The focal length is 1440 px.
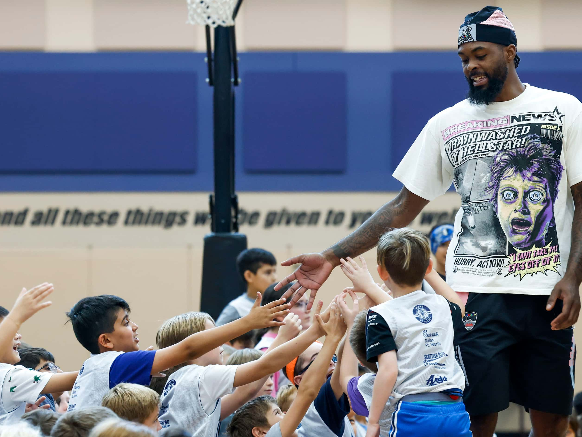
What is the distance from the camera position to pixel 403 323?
15.8ft

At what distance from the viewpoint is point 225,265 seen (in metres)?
11.6

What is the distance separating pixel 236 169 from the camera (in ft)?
55.8

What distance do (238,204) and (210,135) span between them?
207 centimetres

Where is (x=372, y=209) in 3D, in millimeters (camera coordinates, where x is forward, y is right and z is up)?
(17040, 964, 109)

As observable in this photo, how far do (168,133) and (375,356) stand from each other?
40.2ft

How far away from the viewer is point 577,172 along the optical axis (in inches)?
195

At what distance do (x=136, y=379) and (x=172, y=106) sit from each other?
37.7 ft

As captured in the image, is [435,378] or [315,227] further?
[315,227]

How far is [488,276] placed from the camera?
16.4ft

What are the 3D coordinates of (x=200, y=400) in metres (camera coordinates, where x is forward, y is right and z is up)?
(5.73, -0.36, -0.72)

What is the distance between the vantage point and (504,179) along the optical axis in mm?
5034

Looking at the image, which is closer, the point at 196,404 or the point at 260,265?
the point at 196,404

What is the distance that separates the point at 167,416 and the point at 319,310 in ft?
3.37

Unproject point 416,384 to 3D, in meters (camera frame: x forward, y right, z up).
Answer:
(4.80, 0.42, -0.55)

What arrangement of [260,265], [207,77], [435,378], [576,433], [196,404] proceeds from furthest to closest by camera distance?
[207,77], [260,265], [576,433], [196,404], [435,378]

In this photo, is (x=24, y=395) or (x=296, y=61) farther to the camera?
(x=296, y=61)

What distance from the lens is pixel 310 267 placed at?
5.57 m

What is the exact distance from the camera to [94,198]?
55.1 feet

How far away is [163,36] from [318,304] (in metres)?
12.0

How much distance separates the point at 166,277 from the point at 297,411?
11.3m

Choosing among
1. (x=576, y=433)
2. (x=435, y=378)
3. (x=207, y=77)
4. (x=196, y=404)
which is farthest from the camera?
(x=207, y=77)

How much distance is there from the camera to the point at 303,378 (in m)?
5.52
